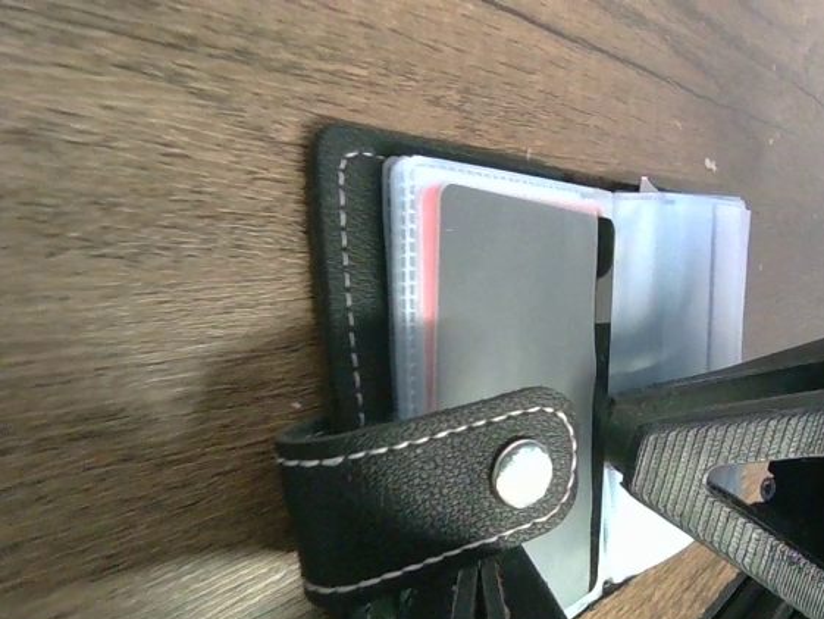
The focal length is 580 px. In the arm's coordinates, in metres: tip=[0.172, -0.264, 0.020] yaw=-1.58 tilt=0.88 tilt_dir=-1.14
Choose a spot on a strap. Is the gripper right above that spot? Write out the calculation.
Strap: pixel (426, 494)
Where the gripper would land: (424, 545)
Error right in the picture ≈ -0.018 m
Error up in the picture ≈ 0.019 m
Picture right, in the arm's axes = (cos(yaw), sin(yaw)) = (cos(-1.58), sin(-1.58)) = (-0.009, -1.000)
Picture up, in the arm's axes = (-sin(yaw), cos(yaw)) = (1.000, -0.009)
Move = error right × picture right + error up × picture up = -0.018 × (-0.009, -1.000) + 0.019 × (1.000, -0.009) = (0.019, 0.018) m
New position = tip + move = (0.172, -0.264) + (0.019, 0.018) = (0.191, -0.246) m
Distance to move = √(0.019² + 0.018²) = 0.026 m
Lined up (within 0.02 m)? 0.026 ≥ 0.02, so no
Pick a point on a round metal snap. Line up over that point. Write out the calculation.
Round metal snap: pixel (525, 472)
Where the gripper would land: (424, 545)
Error right in the picture ≈ -0.004 m
Error up in the picture ≈ 0.020 m
Picture right, in the arm's axes = (cos(yaw), sin(yaw)) = (cos(-1.58), sin(-1.58)) = (-0.009, -1.000)
Picture up, in the arm's axes = (-sin(yaw), cos(yaw)) = (1.000, -0.009)
Move = error right × picture right + error up × picture up = -0.004 × (-0.009, -1.000) + 0.020 × (1.000, -0.009) = (0.020, 0.004) m
New position = tip + move = (0.172, -0.264) + (0.020, 0.004) = (0.192, -0.260) m
Distance to move = √(0.020² + 0.004²) = 0.02040 m
Already lined up (within 0.02 m)? 0.02040 ≥ 0.02, so no
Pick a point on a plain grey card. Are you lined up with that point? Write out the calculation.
Plain grey card: pixel (514, 366)
Where the gripper would land: (424, 545)
Error right in the picture ≈ 0.016 m
Error up in the picture ≈ 0.032 m
Picture right, in the arm's axes = (cos(yaw), sin(yaw)) = (cos(-1.58), sin(-1.58)) = (-0.009, -1.000)
Picture up, in the arm's axes = (-sin(yaw), cos(yaw)) = (1.000, -0.009)
Move = error right × picture right + error up × picture up = 0.016 × (-0.009, -1.000) + 0.032 × (1.000, -0.009) = (0.032, -0.016) m
New position = tip + move = (0.172, -0.264) + (0.032, -0.016) = (0.204, -0.280) m
Distance to move = √(0.032² + (-0.016)²) = 0.036 m
Lined up (within 0.02 m)? 0.036 ≥ 0.02, so no
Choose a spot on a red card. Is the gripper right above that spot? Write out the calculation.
Red card: pixel (426, 294)
Where the gripper would land: (424, 545)
Error right in the picture ≈ -0.005 m
Error up in the picture ≈ 0.045 m
Picture right, in the arm's axes = (cos(yaw), sin(yaw)) = (cos(-1.58), sin(-1.58)) = (-0.009, -1.000)
Picture up, in the arm's axes = (-sin(yaw), cos(yaw)) = (1.000, -0.009)
Move = error right × picture right + error up × picture up = -0.005 × (-0.009, -1.000) + 0.045 × (1.000, -0.009) = (0.045, 0.005) m
New position = tip + move = (0.172, -0.264) + (0.045, 0.005) = (0.217, -0.259) m
Distance to move = √(0.045² + 0.005²) = 0.045 m
Lined up (within 0.02 m)? 0.045 ≥ 0.02, so no
